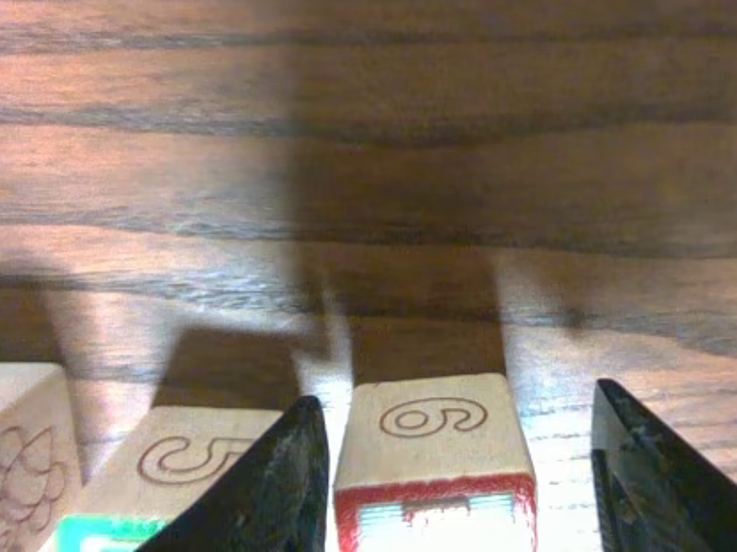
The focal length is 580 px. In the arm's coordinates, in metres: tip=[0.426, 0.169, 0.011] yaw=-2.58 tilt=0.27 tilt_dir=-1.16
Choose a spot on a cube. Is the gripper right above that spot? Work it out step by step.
Cube: at (435, 480)
Where the gripper would land: (442, 441)
Offset right in the picture ~ -0.002 m
Offset up in the picture ~ 0.001 m
Picture right, in the arm's axes = (cos(yaw), sin(yaw)) = (cos(-2.58), sin(-2.58)) = (-0.846, -0.533)
Picture up, in the arm's axes = (-sin(yaw), cos(yaw)) = (0.533, -0.846)
Move = offset right * picture right + offset up * picture up = -0.002 * (-0.846, -0.533) + 0.001 * (0.533, -0.846) = (0.002, 0.000) m
Target = tip + move = (0.426, 0.169) + (0.002, 0.000) = (0.428, 0.169) m
Length of the move = sqrt(0.002**2 + 0.000**2) = 0.002 m
Lined up (within 0.02 m)? 0.002 < 0.02, so yes
